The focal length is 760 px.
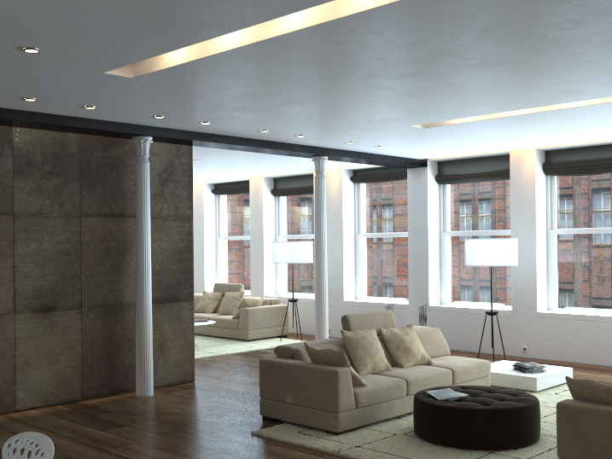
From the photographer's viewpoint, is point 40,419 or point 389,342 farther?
point 389,342

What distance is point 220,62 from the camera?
5483mm

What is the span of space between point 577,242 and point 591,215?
425 millimetres

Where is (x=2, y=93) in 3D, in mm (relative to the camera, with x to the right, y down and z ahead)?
(-2605, -1167, 6439)

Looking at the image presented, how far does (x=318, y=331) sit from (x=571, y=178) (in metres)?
4.21

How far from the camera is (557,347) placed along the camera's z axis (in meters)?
10.6

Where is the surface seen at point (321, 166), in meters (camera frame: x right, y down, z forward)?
(0.21, -0.87, 10.56)

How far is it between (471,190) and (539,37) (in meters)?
7.19

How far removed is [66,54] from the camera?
517cm

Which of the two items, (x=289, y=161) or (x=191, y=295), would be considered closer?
(x=191, y=295)

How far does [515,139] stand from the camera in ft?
32.3

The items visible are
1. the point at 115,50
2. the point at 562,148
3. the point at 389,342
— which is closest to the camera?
the point at 115,50

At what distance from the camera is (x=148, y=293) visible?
8398 millimetres

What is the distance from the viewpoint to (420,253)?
12.2m

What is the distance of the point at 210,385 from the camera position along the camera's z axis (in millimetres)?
9011

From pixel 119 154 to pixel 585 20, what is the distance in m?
5.47

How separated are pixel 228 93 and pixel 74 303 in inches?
120

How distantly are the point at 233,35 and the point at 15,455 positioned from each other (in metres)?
3.03

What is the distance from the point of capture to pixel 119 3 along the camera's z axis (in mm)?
4119

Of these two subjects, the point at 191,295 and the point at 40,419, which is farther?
the point at 191,295

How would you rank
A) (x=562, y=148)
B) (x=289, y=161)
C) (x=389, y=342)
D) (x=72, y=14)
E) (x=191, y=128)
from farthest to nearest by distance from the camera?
(x=289, y=161), (x=562, y=148), (x=191, y=128), (x=389, y=342), (x=72, y=14)

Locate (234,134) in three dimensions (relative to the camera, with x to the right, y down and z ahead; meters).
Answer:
(-0.86, -1.14, 9.03)

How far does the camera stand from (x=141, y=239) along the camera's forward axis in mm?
8379
